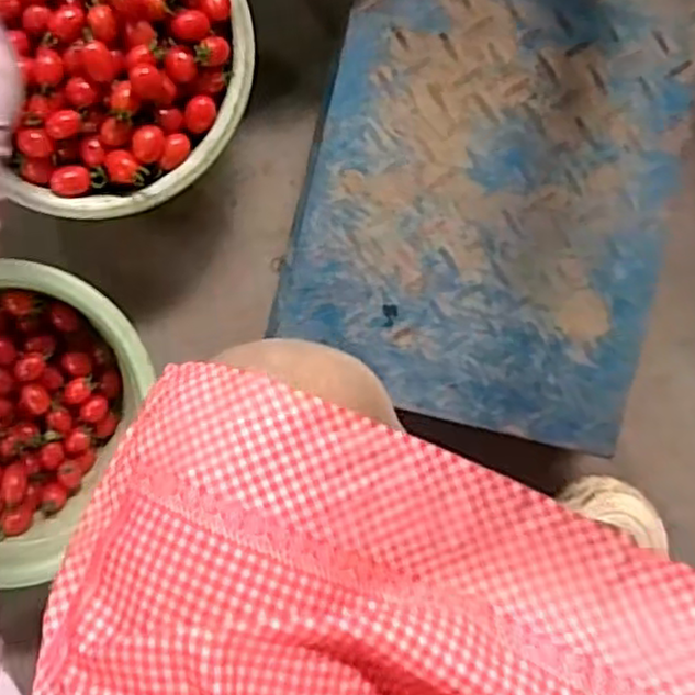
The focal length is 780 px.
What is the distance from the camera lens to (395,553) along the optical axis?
1.389 feet

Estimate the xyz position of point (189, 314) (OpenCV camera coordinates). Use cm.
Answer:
(-15.2, -3.2, 73.8)

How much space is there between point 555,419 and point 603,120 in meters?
0.256

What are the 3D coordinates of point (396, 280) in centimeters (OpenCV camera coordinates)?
(3.8, -6.1, 68.6)

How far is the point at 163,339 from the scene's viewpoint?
730 millimetres

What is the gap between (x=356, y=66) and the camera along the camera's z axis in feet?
2.112

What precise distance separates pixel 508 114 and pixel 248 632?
474 mm

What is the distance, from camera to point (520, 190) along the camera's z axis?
691 mm

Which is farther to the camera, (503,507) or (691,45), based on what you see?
(691,45)

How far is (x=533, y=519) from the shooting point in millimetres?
437

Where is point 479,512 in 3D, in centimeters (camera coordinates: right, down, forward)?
(5.9, 7.6, 43.3)

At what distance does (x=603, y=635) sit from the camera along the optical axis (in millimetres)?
434

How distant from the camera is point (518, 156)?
68.5 centimetres

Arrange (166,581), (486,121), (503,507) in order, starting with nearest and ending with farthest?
(166,581), (503,507), (486,121)

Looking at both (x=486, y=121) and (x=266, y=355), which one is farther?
(x=486, y=121)

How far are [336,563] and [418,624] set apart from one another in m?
0.043

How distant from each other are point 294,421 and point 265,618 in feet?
0.292

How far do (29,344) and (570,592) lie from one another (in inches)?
18.14

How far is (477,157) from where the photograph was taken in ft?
2.224

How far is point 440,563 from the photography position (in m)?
0.434

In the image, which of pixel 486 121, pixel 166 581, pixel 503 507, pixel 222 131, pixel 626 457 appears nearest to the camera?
pixel 166 581

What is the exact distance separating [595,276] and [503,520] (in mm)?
343

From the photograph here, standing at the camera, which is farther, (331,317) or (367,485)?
(331,317)
